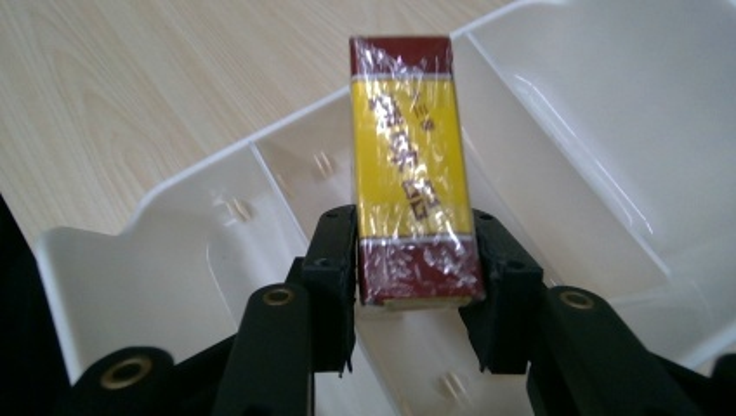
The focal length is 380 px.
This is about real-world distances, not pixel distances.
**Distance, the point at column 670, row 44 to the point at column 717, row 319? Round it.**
0.13 m

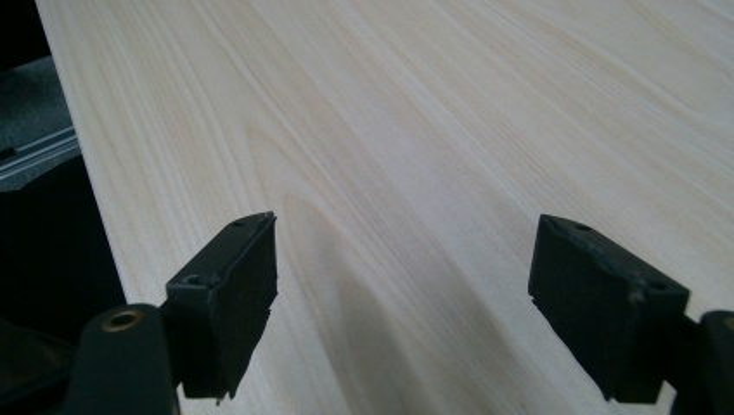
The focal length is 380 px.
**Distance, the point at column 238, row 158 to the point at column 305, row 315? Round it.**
0.08 m

